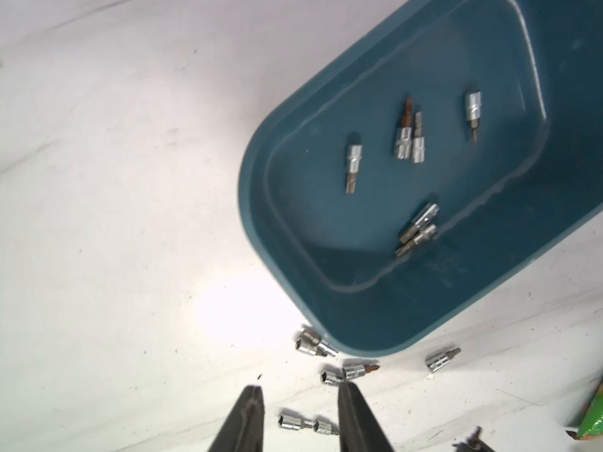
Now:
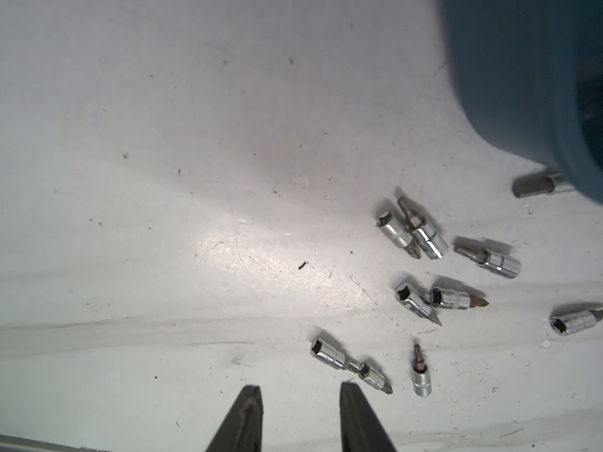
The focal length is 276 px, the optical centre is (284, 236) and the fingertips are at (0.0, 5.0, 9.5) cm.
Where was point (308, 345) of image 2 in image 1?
[276, 419]
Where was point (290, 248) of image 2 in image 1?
[249, 369]
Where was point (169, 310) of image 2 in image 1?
[184, 423]
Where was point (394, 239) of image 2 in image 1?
[307, 352]
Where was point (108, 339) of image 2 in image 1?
[150, 449]
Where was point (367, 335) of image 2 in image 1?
[312, 403]
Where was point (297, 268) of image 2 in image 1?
[256, 379]
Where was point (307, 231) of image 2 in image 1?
[257, 359]
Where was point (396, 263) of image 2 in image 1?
[315, 360]
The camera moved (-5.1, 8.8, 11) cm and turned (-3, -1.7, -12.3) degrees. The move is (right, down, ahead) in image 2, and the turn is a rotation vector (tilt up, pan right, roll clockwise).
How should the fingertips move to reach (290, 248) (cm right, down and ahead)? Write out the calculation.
Match in image 1: (249, 369)
Lens distortion: small, but non-square pixels can throw off triangulation
Depth ≈ 15.3 cm
Right of the camera = (x − centre x) × depth ÷ focal length = (290 − 284) × 15.3 ÷ 276 = 0.3 cm
Down from the camera = (y − centre y) × depth ÷ focal length = (248 − 236) × 15.3 ÷ 276 = 0.7 cm
From the fingertips = (right, down, depth) − fingertips = (0.3, 0.7, 15.3) − (0.0, 5.0, 9.5) = (0.3, -4.3, 5.8) cm
Between the fingers? no
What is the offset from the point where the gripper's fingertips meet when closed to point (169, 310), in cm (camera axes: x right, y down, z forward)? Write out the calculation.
Match in image 1: (184, 423)
Lens distortion: small, but non-square pixels can throw off triangulation
Depth ≈ 16.4 cm
Right of the camera ≈ -6.9 cm
Down from the camera ≈ 4.2 cm
From the fingertips = (right, down, depth) − fingertips = (-6.9, 4.2, 16.4) − (0.0, 5.0, 9.5) = (-6.9, -0.8, 6.9) cm
Between the fingers? no
